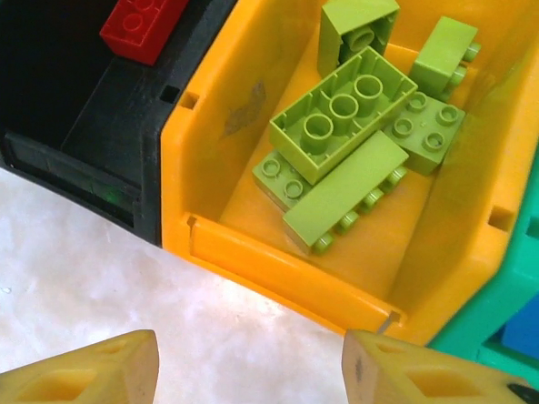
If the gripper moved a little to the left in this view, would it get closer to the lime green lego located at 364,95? No.
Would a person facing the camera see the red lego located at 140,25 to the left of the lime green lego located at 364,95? No.
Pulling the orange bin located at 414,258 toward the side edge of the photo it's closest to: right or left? Right.
